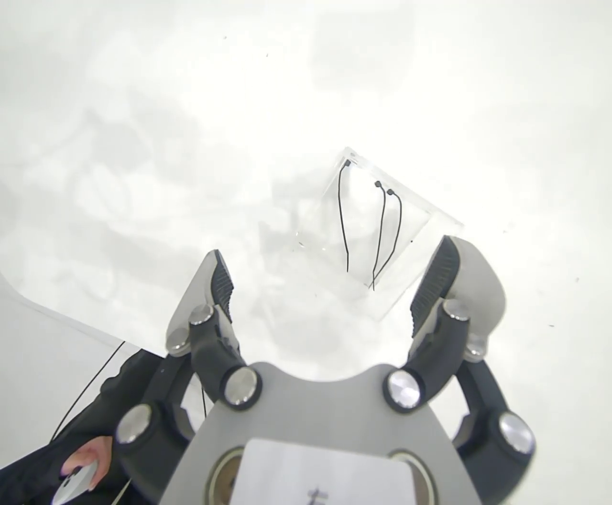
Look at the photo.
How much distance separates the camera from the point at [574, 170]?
15.6 cm
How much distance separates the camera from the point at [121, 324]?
24.3 cm
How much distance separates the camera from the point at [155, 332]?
24.1 cm
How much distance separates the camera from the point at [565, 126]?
14.9 cm
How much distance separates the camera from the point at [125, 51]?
16.6 cm
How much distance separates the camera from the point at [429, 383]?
5.8 cm
